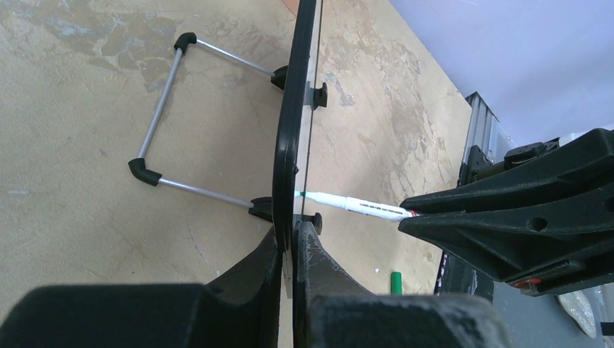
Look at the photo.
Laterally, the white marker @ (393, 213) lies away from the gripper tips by 6.5cm to the right.
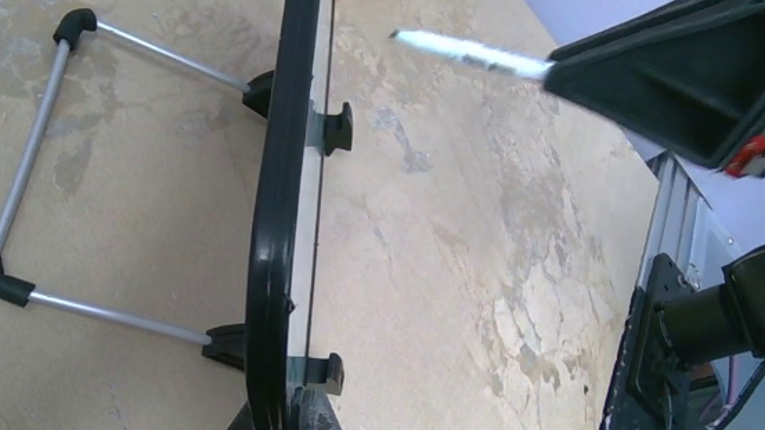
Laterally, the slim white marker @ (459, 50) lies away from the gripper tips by 6.9cm to the right.
